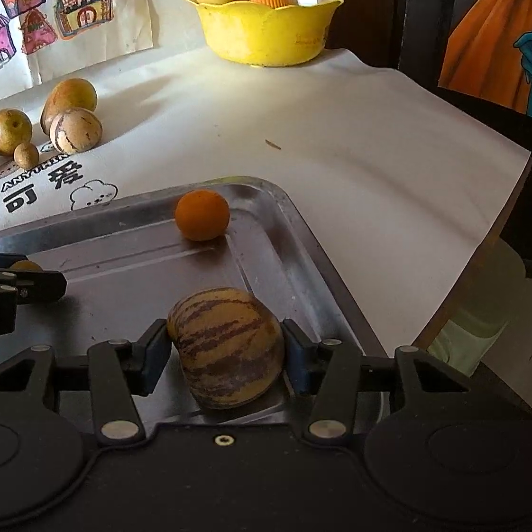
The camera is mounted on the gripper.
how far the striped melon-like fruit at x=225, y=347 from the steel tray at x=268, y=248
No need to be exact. 12cm
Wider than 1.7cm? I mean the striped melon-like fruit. Yes
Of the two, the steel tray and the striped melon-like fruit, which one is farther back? The steel tray
